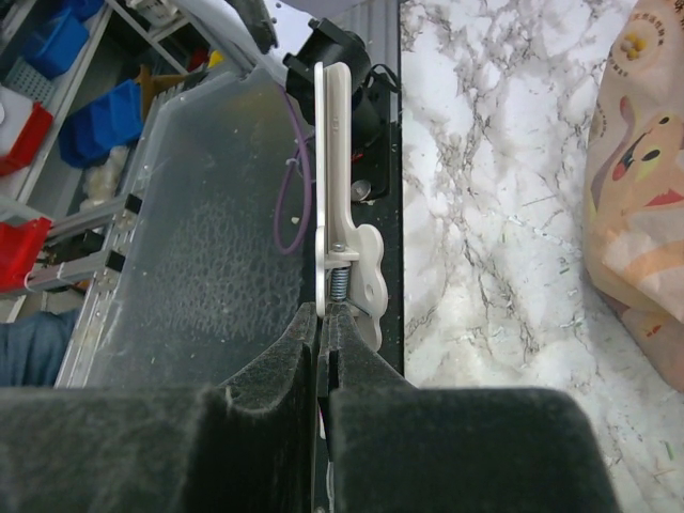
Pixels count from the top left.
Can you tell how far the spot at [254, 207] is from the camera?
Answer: 596mm.
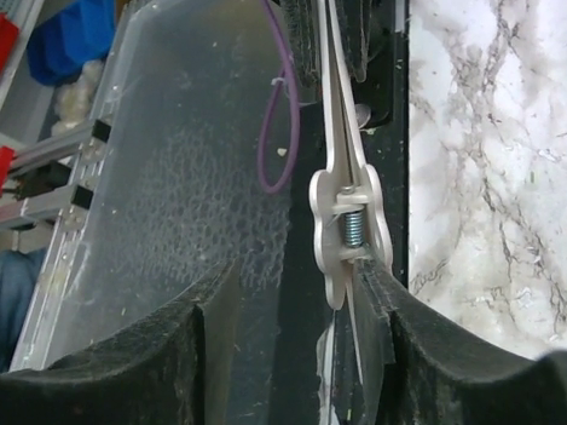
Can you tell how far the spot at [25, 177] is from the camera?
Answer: 911mm.
